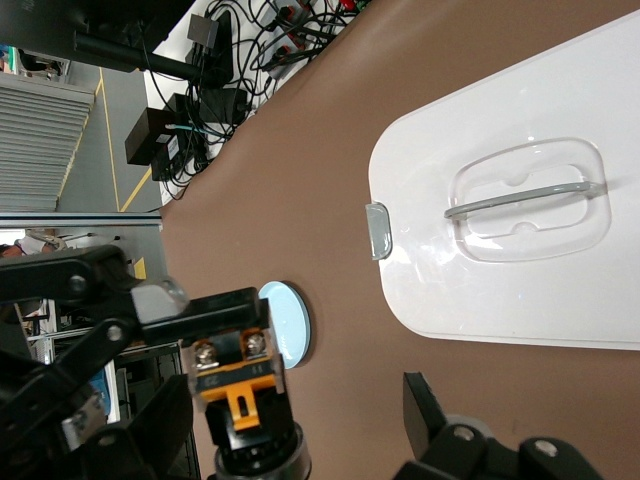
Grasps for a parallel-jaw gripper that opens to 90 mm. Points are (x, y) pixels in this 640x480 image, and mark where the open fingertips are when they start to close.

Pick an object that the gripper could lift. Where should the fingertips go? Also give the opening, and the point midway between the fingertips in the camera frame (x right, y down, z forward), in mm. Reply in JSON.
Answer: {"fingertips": [[511, 185], [516, 218]], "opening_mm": 28, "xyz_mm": [161, -34, 323]}

